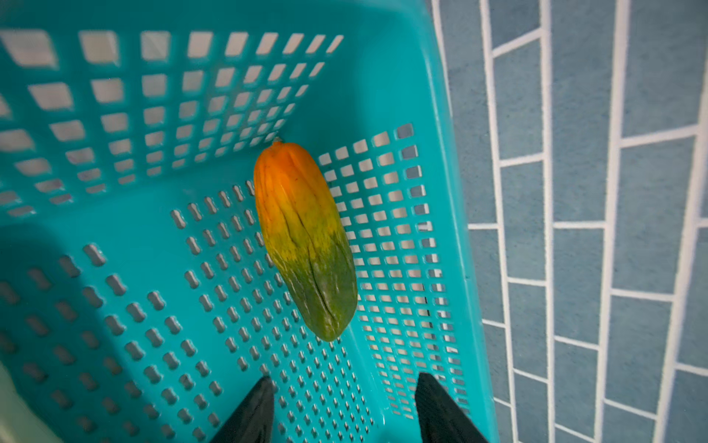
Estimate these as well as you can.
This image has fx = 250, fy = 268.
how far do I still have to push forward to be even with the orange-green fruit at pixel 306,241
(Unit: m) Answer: 0.068 meters
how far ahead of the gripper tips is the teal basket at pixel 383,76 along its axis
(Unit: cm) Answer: 8.4 centimeters
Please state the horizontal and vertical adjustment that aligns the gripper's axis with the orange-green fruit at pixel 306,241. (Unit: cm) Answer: 2.0 centimeters left / 2.3 centimeters up
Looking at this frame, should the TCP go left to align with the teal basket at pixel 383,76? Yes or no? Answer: no
